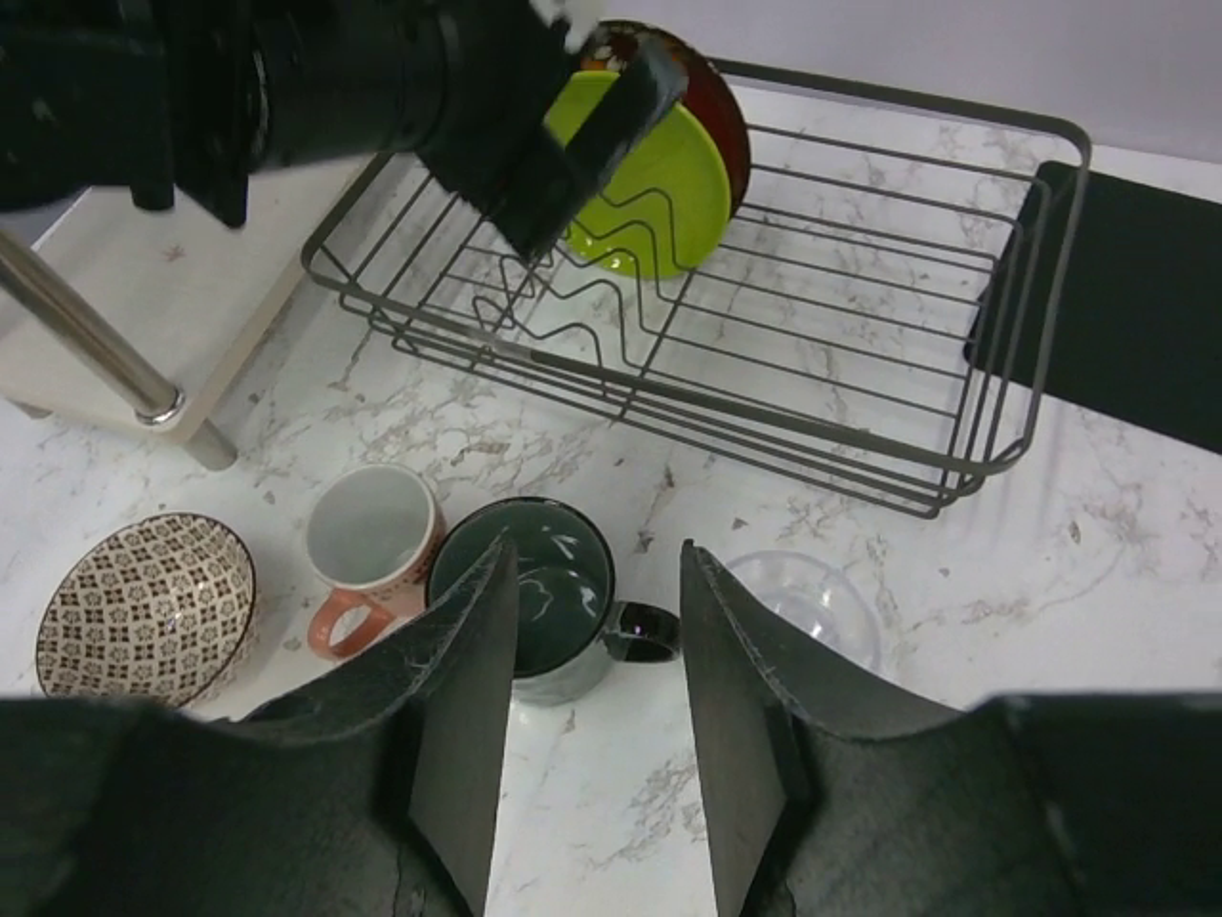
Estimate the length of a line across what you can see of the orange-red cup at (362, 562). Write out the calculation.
Actual span ≈ 6.0 cm
Edges: (312, 562), (430, 562)
Span in pixels = 430 − 312 = 118 px
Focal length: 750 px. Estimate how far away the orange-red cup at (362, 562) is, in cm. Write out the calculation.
Distance = focal length × actual span ÷ span in pixels = 750 × 6.0 ÷ 118 = 38.1 cm
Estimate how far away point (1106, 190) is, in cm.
55.0
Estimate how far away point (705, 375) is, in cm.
50.2
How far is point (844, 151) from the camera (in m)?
0.596
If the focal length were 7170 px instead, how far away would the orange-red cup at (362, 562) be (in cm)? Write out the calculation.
Distance = focal length × actual span ÷ span in pixels = 7170 × 6.0 ÷ 118 = 364.6 cm
